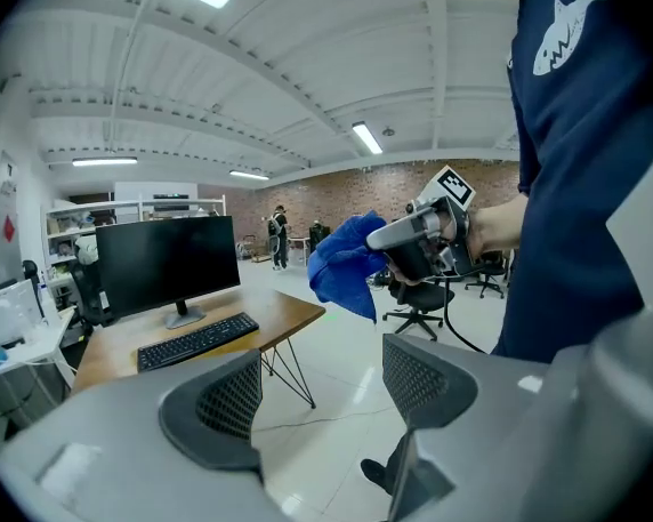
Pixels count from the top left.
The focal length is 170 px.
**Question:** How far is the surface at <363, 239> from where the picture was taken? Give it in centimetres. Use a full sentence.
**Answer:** In camera coordinates, the surface at <363, 239> has a depth of 21 cm.

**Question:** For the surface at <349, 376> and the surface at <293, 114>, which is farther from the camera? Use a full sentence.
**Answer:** As for the surface at <349, 376> and the surface at <293, 114>, the farther away is the surface at <293, 114>.

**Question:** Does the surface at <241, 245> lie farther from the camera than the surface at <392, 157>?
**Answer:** Yep.

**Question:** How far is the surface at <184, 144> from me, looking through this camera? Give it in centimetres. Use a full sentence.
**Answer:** The surface at <184, 144> lies at roughly 239 cm from the camera.

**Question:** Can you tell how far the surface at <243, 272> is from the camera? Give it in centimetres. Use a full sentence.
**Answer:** The camera's distance to the surface at <243, 272> comes out to 405 cm.

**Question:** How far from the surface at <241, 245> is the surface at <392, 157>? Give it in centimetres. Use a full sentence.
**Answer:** A straight line from the surface at <392, 157> to the surface at <241, 245> would be 499 cm long.

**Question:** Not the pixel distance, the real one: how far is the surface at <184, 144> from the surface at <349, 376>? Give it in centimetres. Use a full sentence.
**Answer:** The Euclidean distance from the surface at <184, 144> to the surface at <349, 376> measures 454 cm.

